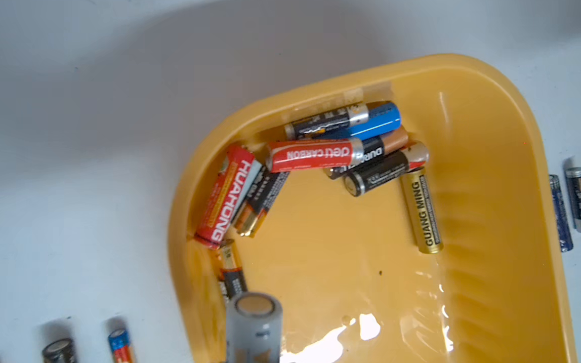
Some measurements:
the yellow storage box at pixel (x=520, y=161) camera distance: 6 inches
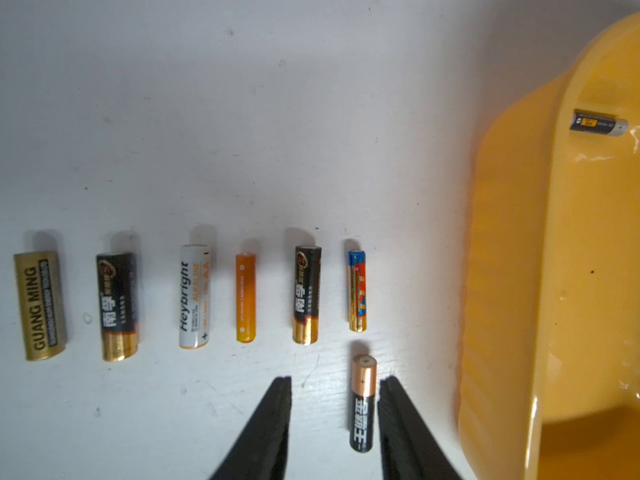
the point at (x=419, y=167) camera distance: 6 inches
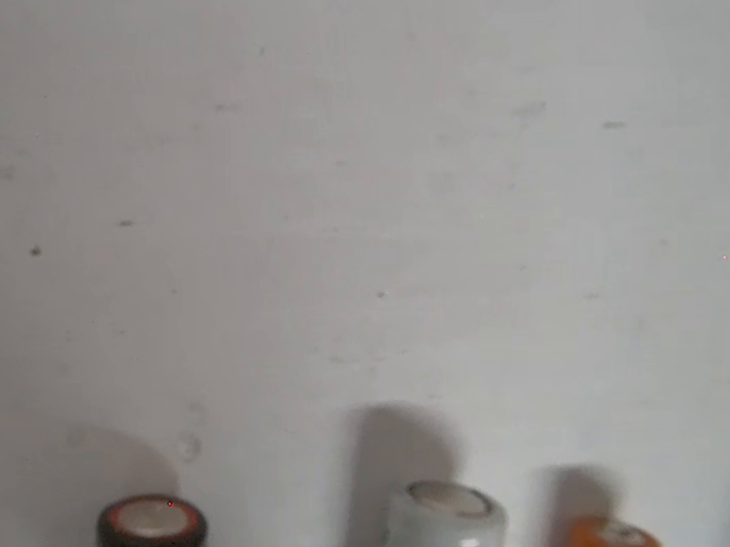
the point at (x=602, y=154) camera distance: 4 inches
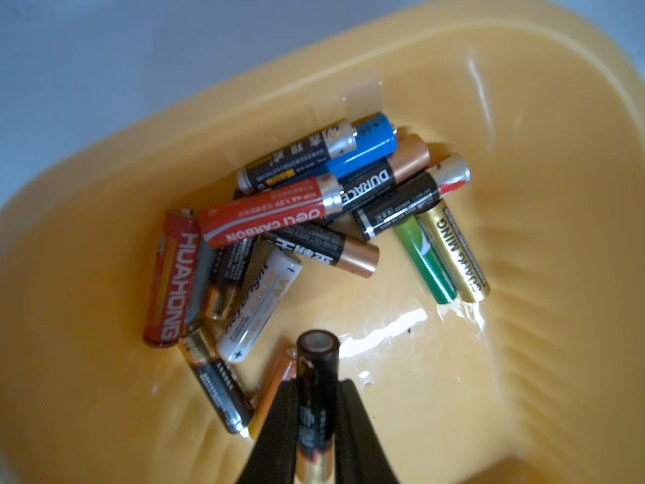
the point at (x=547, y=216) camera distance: 4 inches
